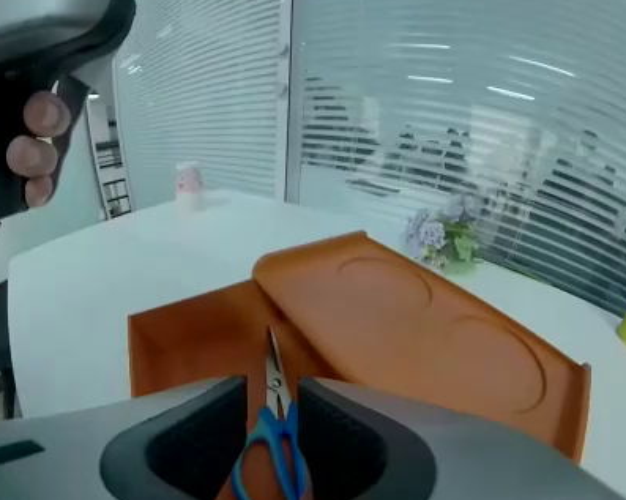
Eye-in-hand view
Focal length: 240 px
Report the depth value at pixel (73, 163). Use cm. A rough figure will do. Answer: 108 cm
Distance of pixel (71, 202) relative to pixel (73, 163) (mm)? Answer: 273 mm
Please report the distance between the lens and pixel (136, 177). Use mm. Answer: 949 mm
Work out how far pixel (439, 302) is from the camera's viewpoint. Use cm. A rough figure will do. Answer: 19 cm
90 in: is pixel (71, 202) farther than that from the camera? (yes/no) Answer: no
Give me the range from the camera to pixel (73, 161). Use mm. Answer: 1077 mm
